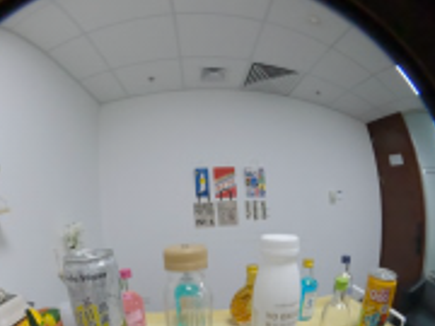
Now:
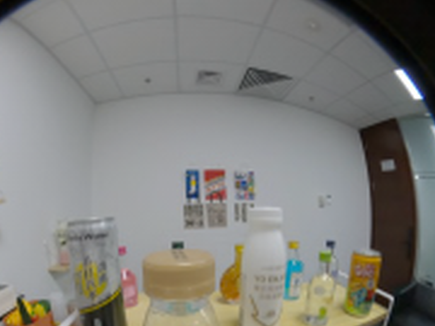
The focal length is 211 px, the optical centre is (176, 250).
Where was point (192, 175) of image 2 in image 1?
[201, 173]
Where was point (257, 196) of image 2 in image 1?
[267, 193]
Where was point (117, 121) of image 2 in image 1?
[122, 121]
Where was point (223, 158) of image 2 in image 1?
[232, 154]
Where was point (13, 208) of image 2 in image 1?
[19, 216]
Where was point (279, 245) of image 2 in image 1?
[293, 279]
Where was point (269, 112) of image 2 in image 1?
[276, 107]
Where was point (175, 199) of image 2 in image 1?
[184, 198]
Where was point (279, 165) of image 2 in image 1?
[288, 161]
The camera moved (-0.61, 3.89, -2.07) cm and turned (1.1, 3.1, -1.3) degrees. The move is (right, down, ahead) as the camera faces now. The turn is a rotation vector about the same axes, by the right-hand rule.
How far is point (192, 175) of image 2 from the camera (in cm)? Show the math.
Match in image 1: (201, 173)
Lens distortion: small
With the camera's turn undone = (201, 173) rotated by (-1.1, -3.1, 1.3) degrees = (191, 178)
Shift in y = 178 − 175 = 3 px, too small to triangulate
Estimated depth ≈ 194.0 cm
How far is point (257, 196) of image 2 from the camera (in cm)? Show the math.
Match in image 1: (267, 193)
Lens distortion: too large to triangulate
Estimated depth ≈ 195.0 cm
